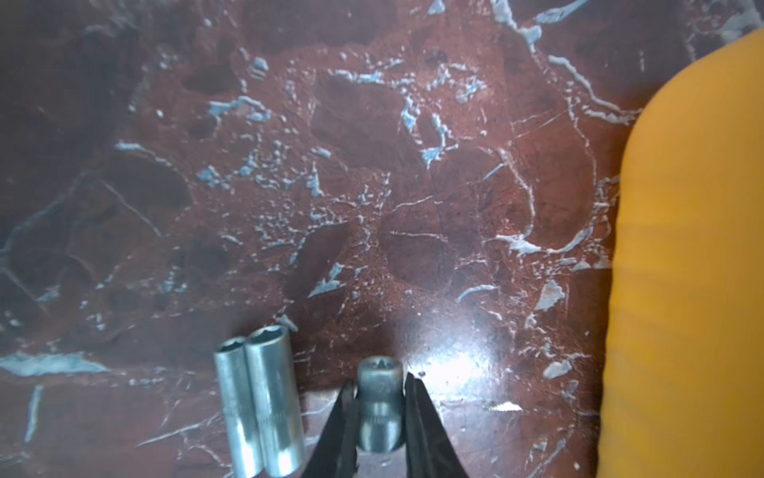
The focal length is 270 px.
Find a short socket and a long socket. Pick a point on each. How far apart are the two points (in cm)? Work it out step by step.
Short socket: pixel (380, 371), depth ≈ 8.9 cm
Long socket: pixel (269, 347), depth ≈ 9.2 cm
Offset in the image plane ≈ 3.9 cm
Depth offset = 9.2 - 8.9 = 0.3 cm
Straight-line distance = √(offset in the image plane² + depth offset²) = √(3.9² + 0.3²) = 3.9 cm
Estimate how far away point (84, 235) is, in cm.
9.4
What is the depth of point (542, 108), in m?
0.105
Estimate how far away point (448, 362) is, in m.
0.112
